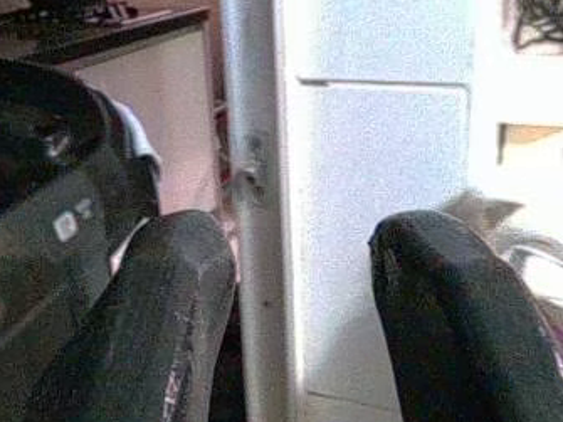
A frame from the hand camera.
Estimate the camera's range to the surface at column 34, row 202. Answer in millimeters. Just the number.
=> 338
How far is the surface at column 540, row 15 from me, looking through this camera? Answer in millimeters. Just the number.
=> 870
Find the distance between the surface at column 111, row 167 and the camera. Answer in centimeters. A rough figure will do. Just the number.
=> 41
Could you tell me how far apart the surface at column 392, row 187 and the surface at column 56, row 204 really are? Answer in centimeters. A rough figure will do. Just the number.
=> 24
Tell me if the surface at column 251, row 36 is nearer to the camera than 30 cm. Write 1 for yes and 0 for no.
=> 0
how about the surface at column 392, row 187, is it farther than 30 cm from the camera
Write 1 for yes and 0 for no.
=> 1
